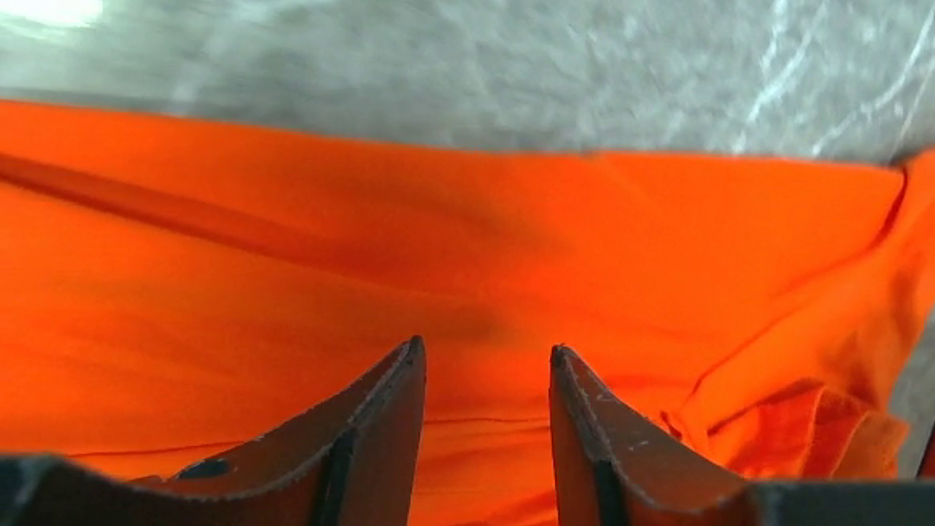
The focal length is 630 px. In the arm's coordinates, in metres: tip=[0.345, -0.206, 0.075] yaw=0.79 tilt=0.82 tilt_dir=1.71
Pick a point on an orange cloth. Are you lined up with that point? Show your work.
Orange cloth: pixel (204, 275)
Going straight down, the gripper lands at: (396, 299)
Offset right in the image ≈ -0.053 m
Offset up in the image ≈ 0.015 m
Image right, in the arm's axes = (cos(yaw), sin(yaw)) = (cos(0.79), sin(0.79)) = (0.704, 0.710)
Image up, in the arm's axes = (-sin(yaw), cos(yaw)) = (-0.710, 0.704)
Move = offset right × image right + offset up × image up = -0.053 × (0.704, 0.710) + 0.015 × (-0.710, 0.704) = (-0.048, -0.027) m
Target = tip + move = (0.345, -0.206) + (-0.048, -0.027) = (0.297, -0.233) m
Distance to move = √((-0.048)² + (-0.027)²) = 0.055 m
Lined up (within 0.02 m)? 0.055 ≥ 0.02, so no
